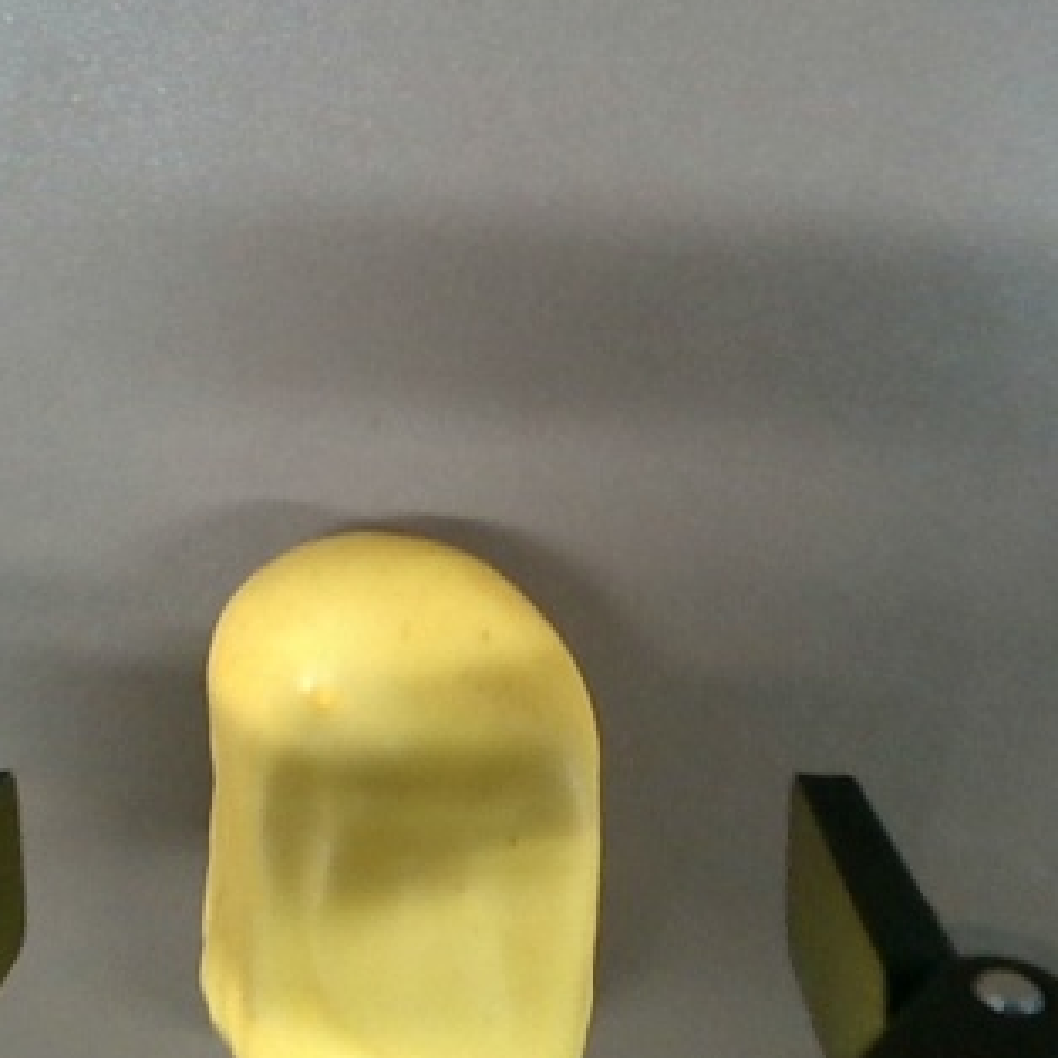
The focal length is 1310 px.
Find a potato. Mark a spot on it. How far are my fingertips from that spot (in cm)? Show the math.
Where the fingertips would meet: pixel (406, 861), depth: about 16.4 cm
Potato: pixel (402, 847), depth: about 15.1 cm
Ahead = object depth - fingertip depth = 15.1 - 16.4 = -1.3 cm
Right of the fingertips: about 0.0 cm
Down from the fingertips: about -0.7 cm
Distance = sqrt(ahead^2 + right^2 + down^2) = sqrt((-1.3)^2 + 0.0^2 + (-0.7)^2) = 1.5 cm
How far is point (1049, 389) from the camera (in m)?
0.19
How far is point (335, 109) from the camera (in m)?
0.18
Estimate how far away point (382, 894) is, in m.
0.15
